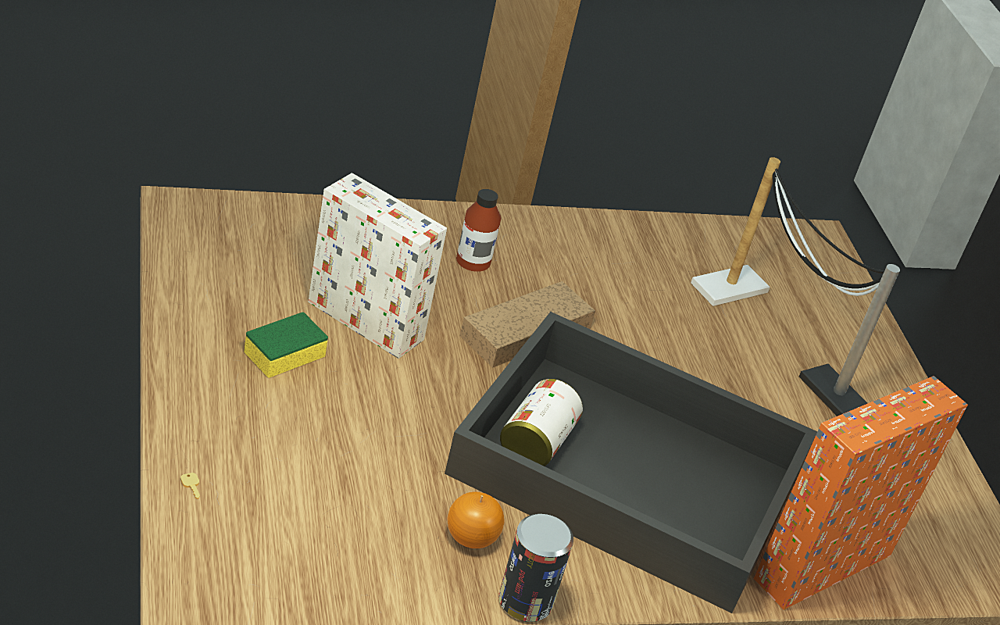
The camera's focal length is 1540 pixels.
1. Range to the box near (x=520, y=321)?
The depth is 2.19 m.
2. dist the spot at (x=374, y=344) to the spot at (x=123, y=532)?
About 1.04 m, straight-line.
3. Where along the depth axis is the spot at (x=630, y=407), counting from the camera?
Close to 2.14 m.
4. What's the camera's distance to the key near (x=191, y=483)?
Roughly 1.87 m from the viewpoint.
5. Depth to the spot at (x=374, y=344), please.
Estimated at 2.14 m.
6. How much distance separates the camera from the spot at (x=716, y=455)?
It's roughly 2.09 m from the lens.
